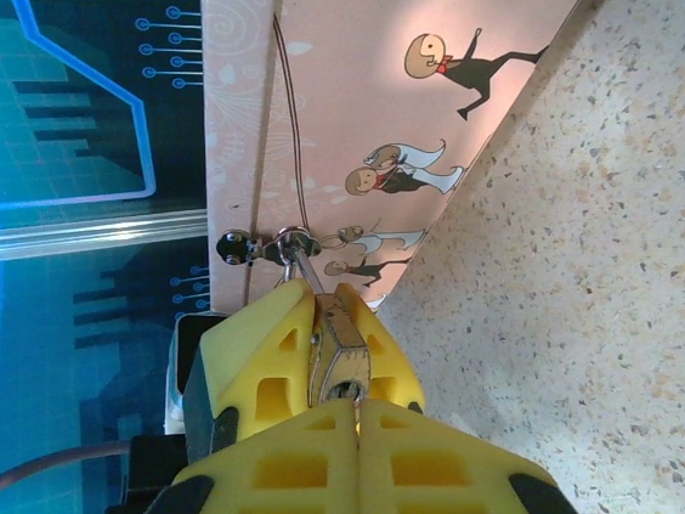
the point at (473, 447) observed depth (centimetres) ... 7
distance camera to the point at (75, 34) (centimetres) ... 60
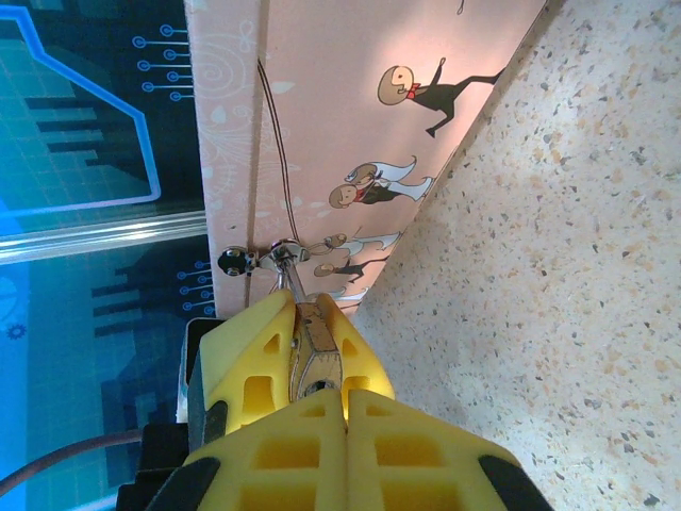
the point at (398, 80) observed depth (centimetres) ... 12
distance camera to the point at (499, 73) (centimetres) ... 14
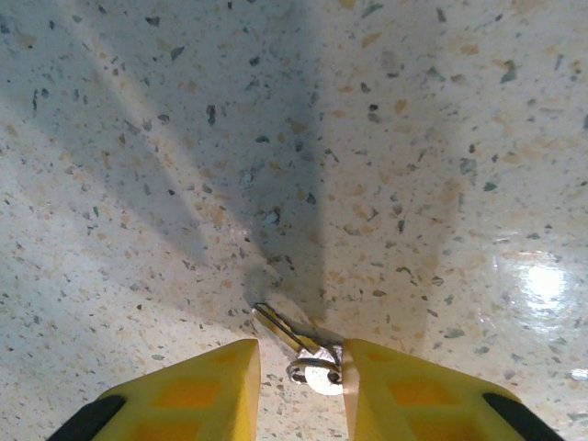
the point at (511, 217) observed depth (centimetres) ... 7
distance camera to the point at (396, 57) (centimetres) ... 7
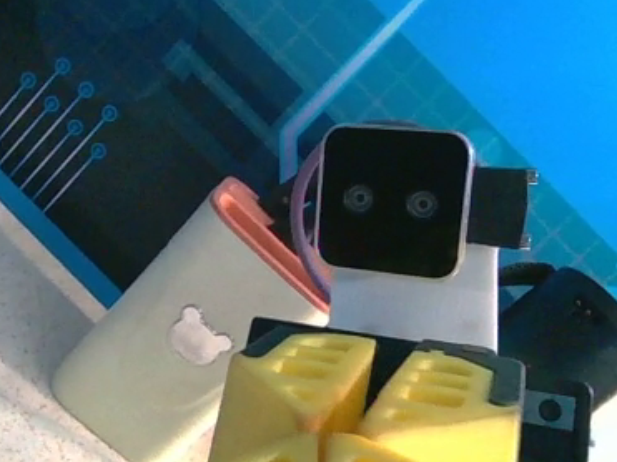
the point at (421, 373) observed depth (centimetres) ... 14
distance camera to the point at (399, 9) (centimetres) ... 65
